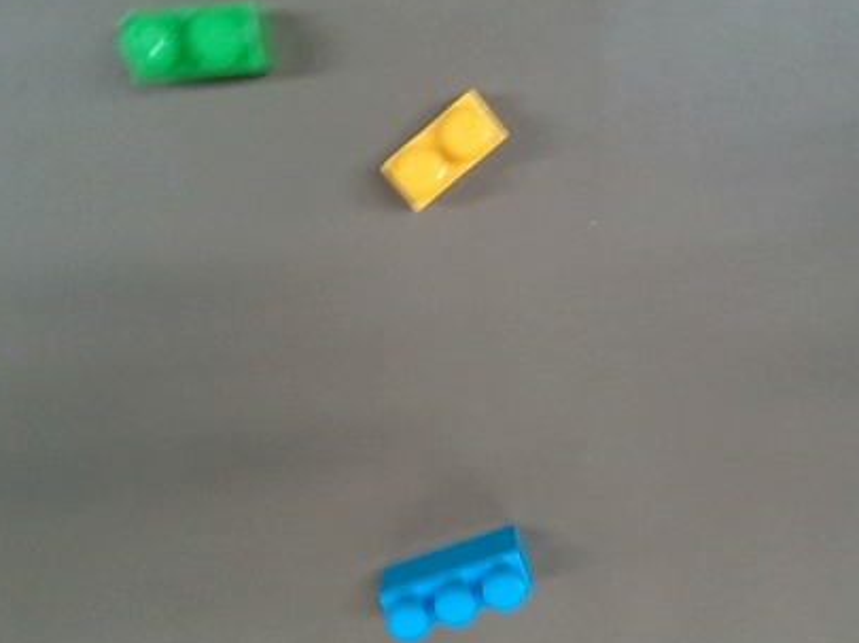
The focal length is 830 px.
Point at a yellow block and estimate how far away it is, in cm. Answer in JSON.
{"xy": [465, 132], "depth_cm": 42.1}
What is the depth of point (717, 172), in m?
0.49
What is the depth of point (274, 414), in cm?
51.5
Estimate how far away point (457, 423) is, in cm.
52.9
